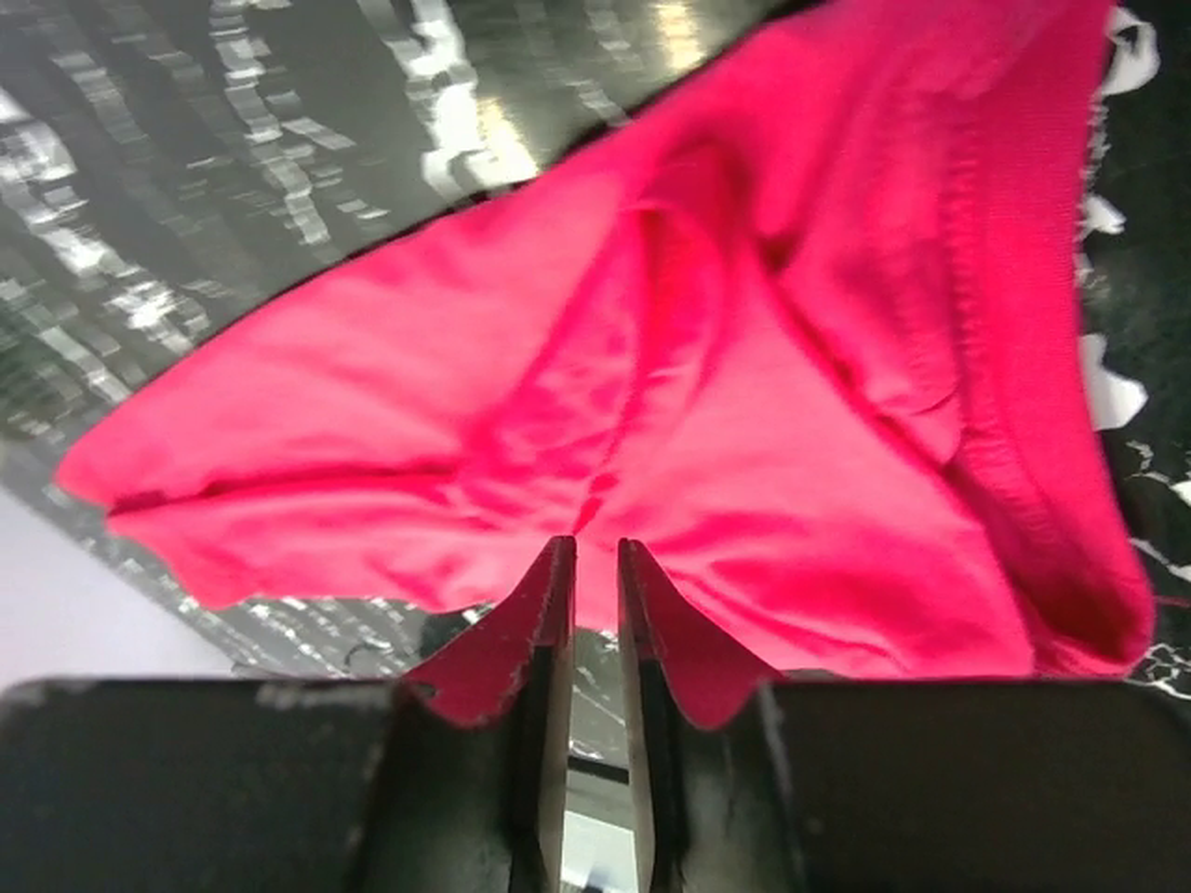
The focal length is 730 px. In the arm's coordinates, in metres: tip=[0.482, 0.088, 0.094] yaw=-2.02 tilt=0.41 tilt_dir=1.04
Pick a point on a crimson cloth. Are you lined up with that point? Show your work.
Crimson cloth: pixel (763, 343)
Going straight down, the gripper lands at: (701, 345)
Gap right in the picture: about 0.015 m
Gap up in the picture: about 0.004 m
Picture right, in the arm's axes = (cos(yaw), sin(yaw)) = (cos(-2.02), sin(-2.02)) = (-0.434, -0.901)
Picture up, in the arm's axes = (-sin(yaw), cos(yaw)) = (0.901, -0.434)
Move = gap right * picture right + gap up * picture up = 0.015 * (-0.434, -0.901) + 0.004 * (0.901, -0.434) = (-0.003, -0.015) m
New position = tip + move = (0.482, 0.088) + (-0.003, -0.015) = (0.479, 0.073) m
Distance to move = sqrt((-0.003)^2 + (-0.015)^2) = 0.015 m
Lined up (within 0.02 m)? 0.015 < 0.02, so yes
